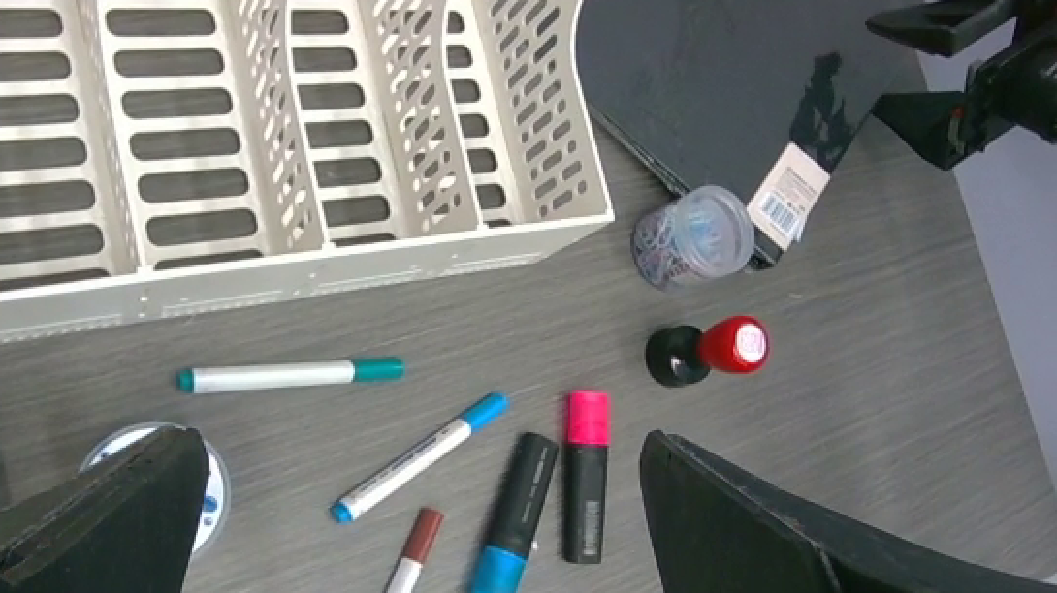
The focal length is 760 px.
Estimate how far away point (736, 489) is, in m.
0.107
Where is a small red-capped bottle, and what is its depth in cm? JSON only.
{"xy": [683, 351], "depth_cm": 49.2}
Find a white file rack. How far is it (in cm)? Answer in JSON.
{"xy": [175, 99], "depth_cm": 41.6}
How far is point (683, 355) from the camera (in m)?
0.492
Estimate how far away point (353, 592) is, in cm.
41.6
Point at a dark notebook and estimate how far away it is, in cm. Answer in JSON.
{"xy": [732, 64], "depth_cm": 55.8}
